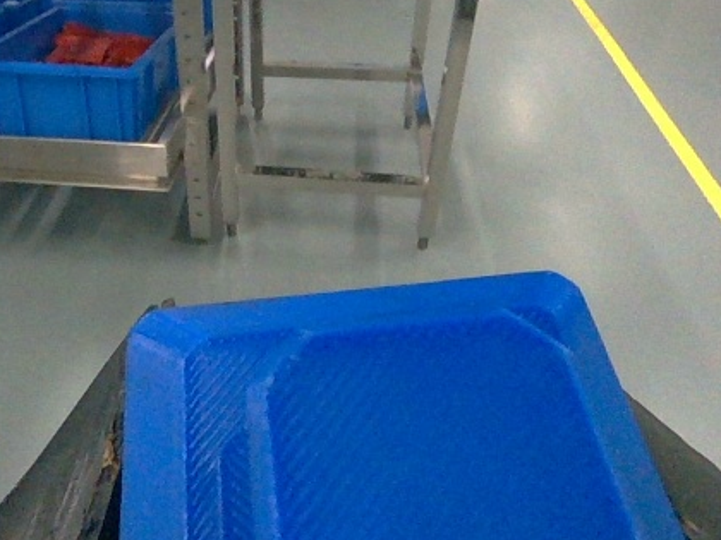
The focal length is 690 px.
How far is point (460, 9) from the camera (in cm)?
131.4
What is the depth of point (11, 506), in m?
0.07
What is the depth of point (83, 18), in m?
1.74
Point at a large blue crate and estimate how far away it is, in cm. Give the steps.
Position in the image: (445, 424)
Endpoints: (126, 422), (634, 422)
Apparent size = 634 - 126 = 508 px
Actual size: about 4.8 cm
Depth = focal length * actual size / apparent size = 690 * 4.8 / 508 = 6.5 cm
